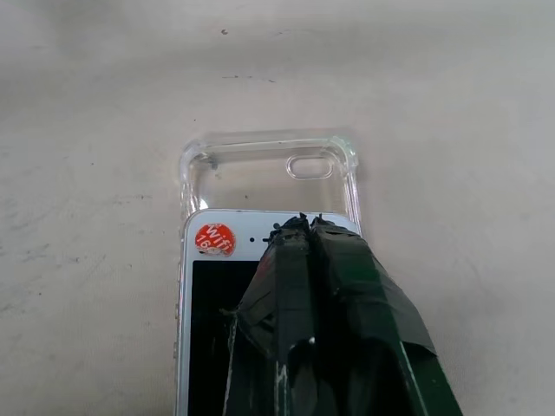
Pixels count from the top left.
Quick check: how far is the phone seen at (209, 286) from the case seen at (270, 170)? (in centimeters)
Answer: ~4.1 centimeters
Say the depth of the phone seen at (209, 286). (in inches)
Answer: ~3.5 inches
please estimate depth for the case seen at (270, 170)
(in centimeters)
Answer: ~10.9 centimeters
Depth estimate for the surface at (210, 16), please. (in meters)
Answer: ~0.121 meters
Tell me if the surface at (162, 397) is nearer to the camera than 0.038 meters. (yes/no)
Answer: no
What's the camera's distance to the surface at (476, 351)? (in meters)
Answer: ~0.096 meters
